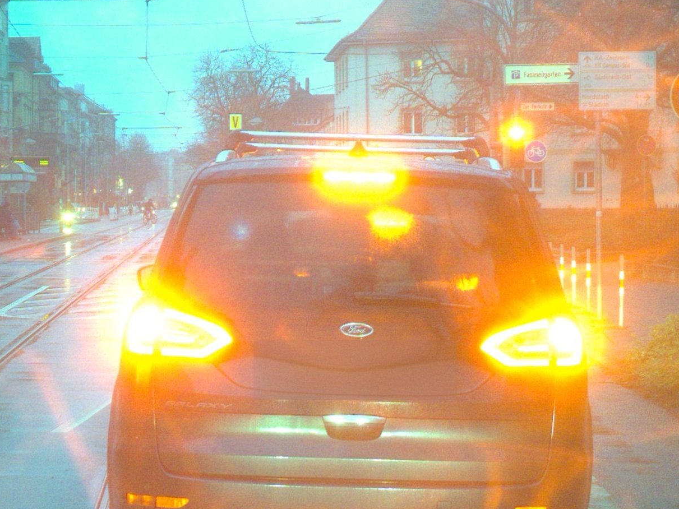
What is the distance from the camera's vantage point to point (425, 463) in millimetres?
6717

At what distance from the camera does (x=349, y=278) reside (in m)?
6.81

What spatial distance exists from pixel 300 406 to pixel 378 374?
294mm

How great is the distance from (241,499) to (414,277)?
3.20ft

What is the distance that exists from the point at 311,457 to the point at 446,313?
0.69m

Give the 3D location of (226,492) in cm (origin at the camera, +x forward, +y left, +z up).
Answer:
(675, 40, -83)

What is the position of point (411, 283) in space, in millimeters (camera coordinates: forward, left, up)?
(6718, -250, -102)

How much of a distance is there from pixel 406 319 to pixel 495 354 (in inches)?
13.2

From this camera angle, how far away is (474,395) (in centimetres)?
668

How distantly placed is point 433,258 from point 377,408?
551mm

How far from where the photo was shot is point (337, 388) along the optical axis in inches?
263

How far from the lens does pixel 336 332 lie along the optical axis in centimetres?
669

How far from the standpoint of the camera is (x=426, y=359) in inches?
263

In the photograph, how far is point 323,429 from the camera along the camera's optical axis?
21.9 ft

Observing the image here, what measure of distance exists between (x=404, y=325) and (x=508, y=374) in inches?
15.8

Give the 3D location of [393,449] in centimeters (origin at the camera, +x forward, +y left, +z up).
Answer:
(661, -19, -67)

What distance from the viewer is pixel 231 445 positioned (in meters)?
6.73

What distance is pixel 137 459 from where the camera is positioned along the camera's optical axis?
675 centimetres
